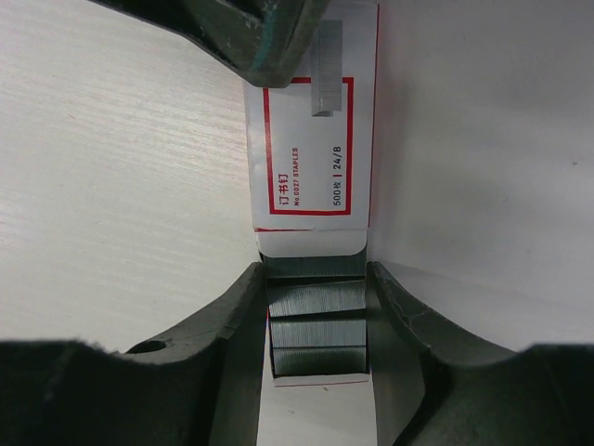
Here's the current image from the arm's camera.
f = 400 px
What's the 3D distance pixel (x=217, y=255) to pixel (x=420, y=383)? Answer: 10.7 cm
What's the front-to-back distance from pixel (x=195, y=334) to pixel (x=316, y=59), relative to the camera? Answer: 3.2 cm
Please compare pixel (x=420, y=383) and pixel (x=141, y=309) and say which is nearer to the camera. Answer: pixel (x=420, y=383)
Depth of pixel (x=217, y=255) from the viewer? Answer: 15.4 cm
